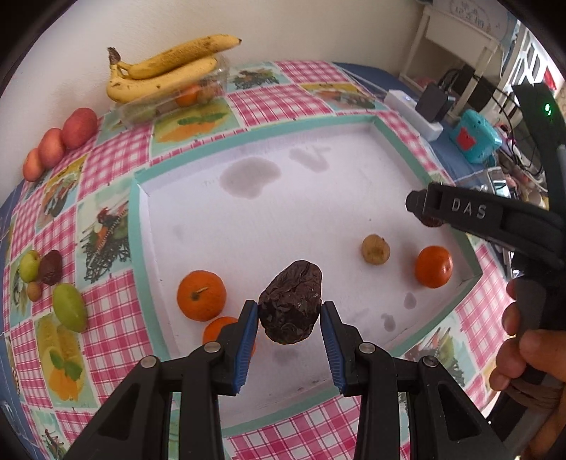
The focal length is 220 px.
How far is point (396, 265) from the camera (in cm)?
18.5
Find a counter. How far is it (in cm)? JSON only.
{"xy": [283, 100], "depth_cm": 26.1}
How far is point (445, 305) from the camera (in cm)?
16.5
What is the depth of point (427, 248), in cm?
17.1
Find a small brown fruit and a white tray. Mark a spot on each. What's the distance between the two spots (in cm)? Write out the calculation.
Small brown fruit: pixel (375, 249), depth ≈ 16.8 cm
White tray: pixel (140, 227), depth ≈ 16.2 cm
Difference in the image plane ≈ 20.5 cm
Depth difference = 16.8 - 16.2 = 0.6 cm
Total distance = sqrt(difference in the image plane^2 + depth difference^2) = sqrt(20.5^2 + 0.6^2) = 20.5 cm
